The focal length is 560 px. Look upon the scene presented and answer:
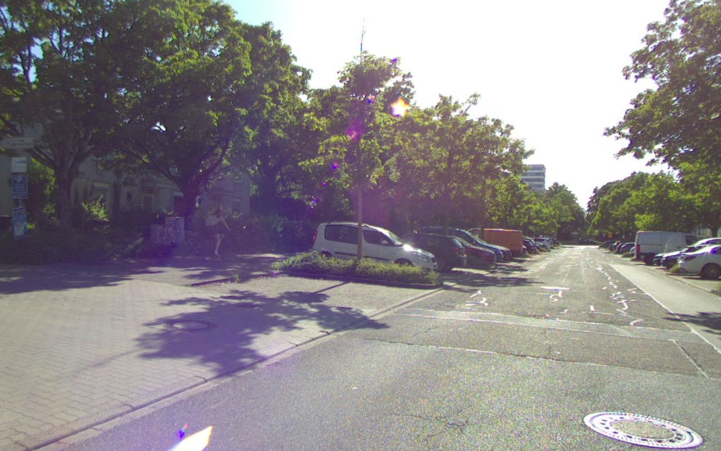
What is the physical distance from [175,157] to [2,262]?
10.5 meters

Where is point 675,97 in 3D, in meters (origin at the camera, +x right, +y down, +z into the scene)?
(8.23, -3.25, 15.98)

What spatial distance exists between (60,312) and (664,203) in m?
50.0

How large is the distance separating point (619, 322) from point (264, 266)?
386 inches

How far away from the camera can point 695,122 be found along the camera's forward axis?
16.2m

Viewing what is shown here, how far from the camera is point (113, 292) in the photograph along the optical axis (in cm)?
978

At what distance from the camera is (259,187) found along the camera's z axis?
29.9m

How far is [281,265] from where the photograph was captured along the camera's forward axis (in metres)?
16.6

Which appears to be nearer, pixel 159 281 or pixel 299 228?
pixel 159 281

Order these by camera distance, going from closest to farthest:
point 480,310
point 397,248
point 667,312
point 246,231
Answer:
point 480,310
point 667,312
point 397,248
point 246,231

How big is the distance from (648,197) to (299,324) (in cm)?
4905

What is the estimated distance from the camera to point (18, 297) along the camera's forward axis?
861 centimetres

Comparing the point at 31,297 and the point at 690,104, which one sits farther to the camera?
the point at 690,104

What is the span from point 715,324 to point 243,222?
1728 centimetres

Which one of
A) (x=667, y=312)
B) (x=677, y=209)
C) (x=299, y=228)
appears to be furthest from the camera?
(x=677, y=209)

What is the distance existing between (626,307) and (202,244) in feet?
38.4

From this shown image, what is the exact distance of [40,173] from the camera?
2441cm

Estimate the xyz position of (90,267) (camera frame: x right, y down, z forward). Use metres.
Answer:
(-6.75, 1.02, 13.25)

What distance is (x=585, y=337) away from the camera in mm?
8387

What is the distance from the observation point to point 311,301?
1051 centimetres

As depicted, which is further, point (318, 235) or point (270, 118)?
point (270, 118)

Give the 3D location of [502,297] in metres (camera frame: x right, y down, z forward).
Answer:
(3.16, 1.58, 13.16)

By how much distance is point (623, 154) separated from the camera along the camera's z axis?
1812cm
